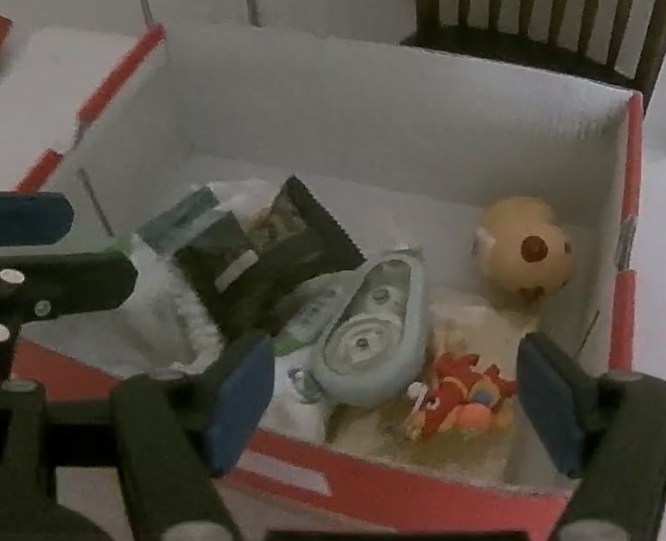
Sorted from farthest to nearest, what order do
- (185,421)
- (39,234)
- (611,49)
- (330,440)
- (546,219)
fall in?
(611,49)
(546,219)
(330,440)
(39,234)
(185,421)

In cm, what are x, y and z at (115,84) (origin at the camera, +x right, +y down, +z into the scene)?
(-12.1, -9.9, 34.7)

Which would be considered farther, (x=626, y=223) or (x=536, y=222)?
(x=536, y=222)

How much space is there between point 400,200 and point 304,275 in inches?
4.51

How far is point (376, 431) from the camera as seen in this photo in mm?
295

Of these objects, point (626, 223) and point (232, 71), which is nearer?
point (626, 223)

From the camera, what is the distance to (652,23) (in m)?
0.875

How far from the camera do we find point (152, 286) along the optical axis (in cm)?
33.3

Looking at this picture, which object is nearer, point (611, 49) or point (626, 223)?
point (626, 223)

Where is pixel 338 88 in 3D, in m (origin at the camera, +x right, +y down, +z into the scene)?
(0.003, -0.101, 0.366)

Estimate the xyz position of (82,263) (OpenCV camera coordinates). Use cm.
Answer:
(-7.3, -0.1, 18.6)

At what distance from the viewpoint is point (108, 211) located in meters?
0.371

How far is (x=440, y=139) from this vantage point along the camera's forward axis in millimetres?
368

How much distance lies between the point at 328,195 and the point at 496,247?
5.30 inches

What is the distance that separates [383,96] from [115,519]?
0.264 m

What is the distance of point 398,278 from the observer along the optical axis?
1.057 ft

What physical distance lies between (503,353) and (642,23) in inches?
32.41

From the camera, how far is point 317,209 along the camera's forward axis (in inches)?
13.01

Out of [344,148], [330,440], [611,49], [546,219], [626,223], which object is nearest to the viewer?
[626,223]

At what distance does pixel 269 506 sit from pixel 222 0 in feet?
3.377

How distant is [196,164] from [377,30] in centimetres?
86.1

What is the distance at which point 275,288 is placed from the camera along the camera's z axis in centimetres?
32.1

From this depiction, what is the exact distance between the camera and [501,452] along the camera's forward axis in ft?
0.933
